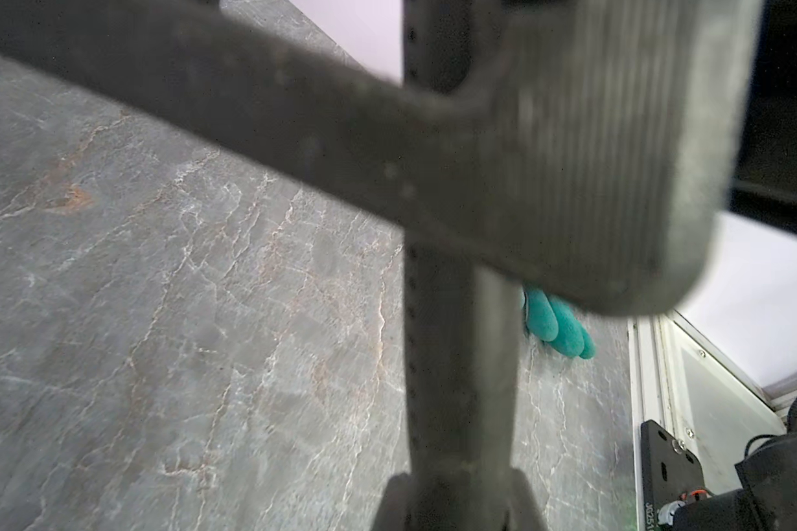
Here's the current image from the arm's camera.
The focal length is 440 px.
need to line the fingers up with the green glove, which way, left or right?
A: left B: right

B

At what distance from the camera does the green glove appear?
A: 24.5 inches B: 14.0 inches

B

